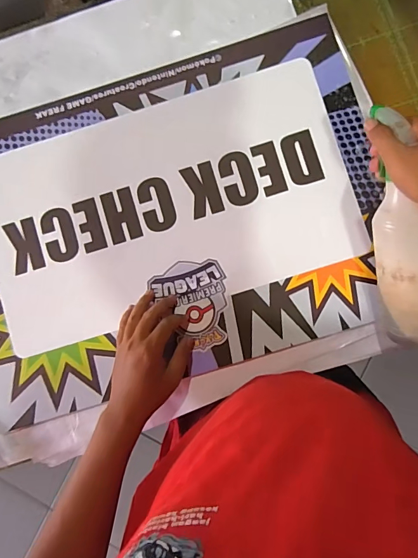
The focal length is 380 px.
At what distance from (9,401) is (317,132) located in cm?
54.6

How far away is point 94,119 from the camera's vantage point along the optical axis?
533 millimetres

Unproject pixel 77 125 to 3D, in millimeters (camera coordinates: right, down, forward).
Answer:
(-179, -214, 535)

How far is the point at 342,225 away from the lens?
1.588 feet

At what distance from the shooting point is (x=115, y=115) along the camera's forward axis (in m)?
0.531

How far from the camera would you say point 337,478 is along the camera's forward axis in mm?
274

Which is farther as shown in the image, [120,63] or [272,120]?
[120,63]

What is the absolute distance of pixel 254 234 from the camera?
50.1cm

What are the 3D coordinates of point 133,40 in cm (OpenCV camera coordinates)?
(-10.6, -34.3, 54.5)

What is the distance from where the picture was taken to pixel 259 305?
0.499m

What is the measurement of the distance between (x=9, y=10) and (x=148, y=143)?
1.112 meters

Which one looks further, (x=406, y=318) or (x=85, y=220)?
(x=85, y=220)

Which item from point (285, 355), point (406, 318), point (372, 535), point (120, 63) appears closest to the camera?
point (372, 535)

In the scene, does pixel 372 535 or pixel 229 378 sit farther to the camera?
pixel 229 378

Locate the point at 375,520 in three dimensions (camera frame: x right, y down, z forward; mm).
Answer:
(106, 152, 237)

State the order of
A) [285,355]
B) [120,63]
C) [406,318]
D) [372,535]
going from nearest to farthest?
[372,535]
[406,318]
[285,355]
[120,63]

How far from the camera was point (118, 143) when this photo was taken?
1.744 feet

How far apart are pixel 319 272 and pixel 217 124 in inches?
9.62

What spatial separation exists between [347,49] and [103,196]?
390mm

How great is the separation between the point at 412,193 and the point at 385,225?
0.202ft

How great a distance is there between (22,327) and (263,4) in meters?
0.558

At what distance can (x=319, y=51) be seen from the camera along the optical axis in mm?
496

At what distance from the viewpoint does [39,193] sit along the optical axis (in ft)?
1.767
